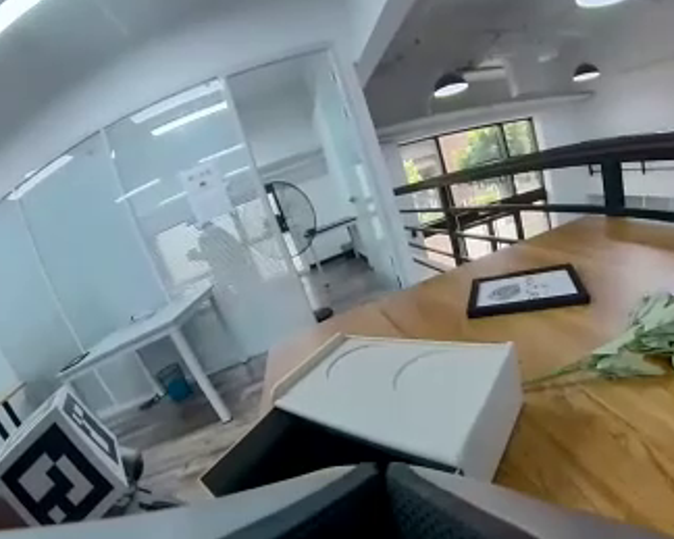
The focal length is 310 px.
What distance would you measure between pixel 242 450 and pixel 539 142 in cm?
825.8

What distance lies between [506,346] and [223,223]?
268.0 cm

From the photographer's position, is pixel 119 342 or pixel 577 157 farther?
pixel 119 342

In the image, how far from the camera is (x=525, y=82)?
170.51 inches

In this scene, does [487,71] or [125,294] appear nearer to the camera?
[125,294]

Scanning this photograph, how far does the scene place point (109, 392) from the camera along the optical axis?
263.5 cm

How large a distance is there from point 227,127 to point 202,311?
5.098 ft

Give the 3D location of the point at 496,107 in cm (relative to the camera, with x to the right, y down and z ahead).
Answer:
(287.8, -317.3, 526.2)

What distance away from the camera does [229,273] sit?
2.715 m

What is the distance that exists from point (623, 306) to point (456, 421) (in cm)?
36.0

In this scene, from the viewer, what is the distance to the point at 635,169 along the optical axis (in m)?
4.636

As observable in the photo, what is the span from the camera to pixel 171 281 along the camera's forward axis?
266.0 centimetres

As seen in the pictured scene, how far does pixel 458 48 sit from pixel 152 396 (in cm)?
629.1

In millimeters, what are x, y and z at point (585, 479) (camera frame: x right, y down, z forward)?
(196, 166, 169)

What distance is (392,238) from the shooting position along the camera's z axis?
2750mm

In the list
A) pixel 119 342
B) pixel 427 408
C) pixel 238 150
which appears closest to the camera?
pixel 427 408

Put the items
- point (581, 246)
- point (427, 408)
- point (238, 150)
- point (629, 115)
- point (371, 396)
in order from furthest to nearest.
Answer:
point (629, 115), point (238, 150), point (581, 246), point (371, 396), point (427, 408)

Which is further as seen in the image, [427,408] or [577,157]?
[577,157]

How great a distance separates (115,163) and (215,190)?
928 millimetres

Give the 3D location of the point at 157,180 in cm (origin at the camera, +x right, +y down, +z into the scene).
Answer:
(-151.0, -76.9, 253.0)

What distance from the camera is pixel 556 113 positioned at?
5.817 metres

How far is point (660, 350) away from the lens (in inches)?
8.61

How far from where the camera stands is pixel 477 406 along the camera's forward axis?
0.678 ft
